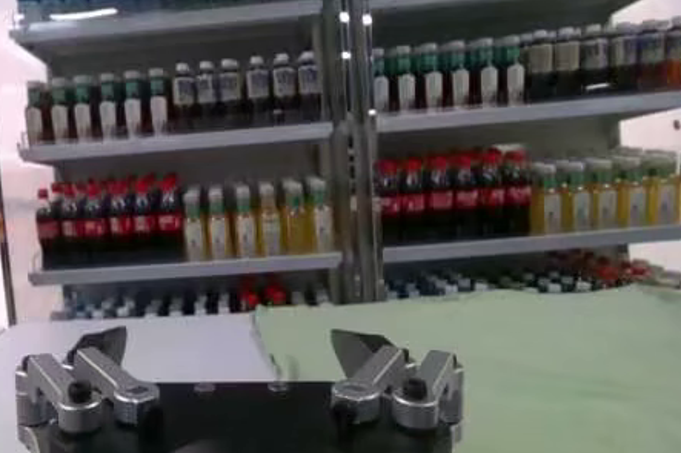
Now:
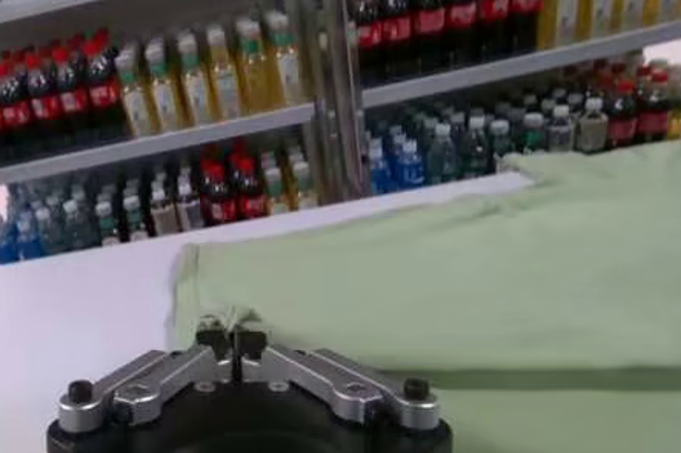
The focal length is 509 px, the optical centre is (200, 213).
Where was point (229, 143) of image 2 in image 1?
[265, 280]
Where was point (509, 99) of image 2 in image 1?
[510, 274]
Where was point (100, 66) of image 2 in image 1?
[171, 199]
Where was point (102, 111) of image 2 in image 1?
[165, 234]
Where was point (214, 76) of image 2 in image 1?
[261, 219]
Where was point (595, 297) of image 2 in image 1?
[524, 362]
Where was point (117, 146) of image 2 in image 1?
[172, 266]
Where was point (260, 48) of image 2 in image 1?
[301, 203]
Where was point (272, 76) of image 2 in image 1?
[309, 226]
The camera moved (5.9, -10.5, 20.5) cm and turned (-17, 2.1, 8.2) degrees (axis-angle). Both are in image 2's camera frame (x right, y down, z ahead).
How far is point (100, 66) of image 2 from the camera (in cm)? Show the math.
Same point in image 1: (171, 199)
Lens distortion: small
With the camera's turn undone = (171, 199) rotated by (17, -2.1, -8.2) degrees = (137, 48)
Parallax in x = 137 - 100 = 37 px
Pixels from centre = 137 - 200 = -63 px
Depth = (focal length · move right - pixels from centre · move ahead) / parallax = (509 · 5.9 - (-63) · 20.5) / 37 = (3003.1 - (-1291.5)) / 37 = 4294.6 / 37 = 116.1 cm
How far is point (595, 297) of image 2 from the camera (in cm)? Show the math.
Same point in image 1: (524, 362)
Lens distortion: small
With the camera's turn undone = (524, 362) rotated by (17, -2.1, -8.2) degrees = (496, 162)
Parallax in y = 162 - 297 = -135 px
Pixels from centre = 162 - 213 = -51 px
Depth = (focal length · move down - pixels from centre · move ahead) / parallax = (509 · (-10.5) - (-51) · 20.5) / (-135) = (-5344.5 - (-1045.5)) / (-135) = -4299 / (-135) = 31.8 cm
